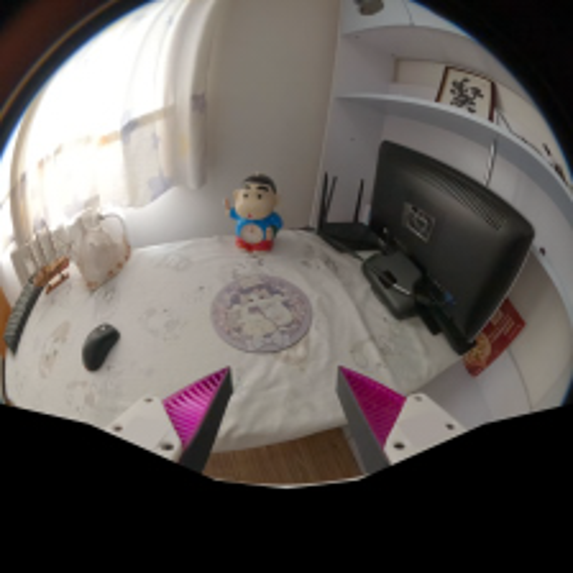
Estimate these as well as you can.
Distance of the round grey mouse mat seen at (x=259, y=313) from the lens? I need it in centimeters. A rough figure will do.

Roughly 49 centimeters.

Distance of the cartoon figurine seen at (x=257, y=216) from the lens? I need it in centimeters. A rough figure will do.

Roughly 55 centimeters.

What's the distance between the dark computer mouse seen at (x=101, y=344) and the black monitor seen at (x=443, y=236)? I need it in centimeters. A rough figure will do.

Roughly 76 centimeters.

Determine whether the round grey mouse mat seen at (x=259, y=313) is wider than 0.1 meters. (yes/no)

Yes.

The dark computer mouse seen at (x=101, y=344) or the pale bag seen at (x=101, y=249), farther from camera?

The pale bag.

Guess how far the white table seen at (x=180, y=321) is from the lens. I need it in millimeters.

Roughly 444 millimeters.

